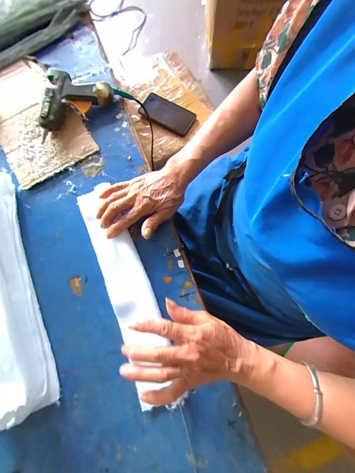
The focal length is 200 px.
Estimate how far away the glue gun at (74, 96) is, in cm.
36.5
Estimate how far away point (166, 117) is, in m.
0.605
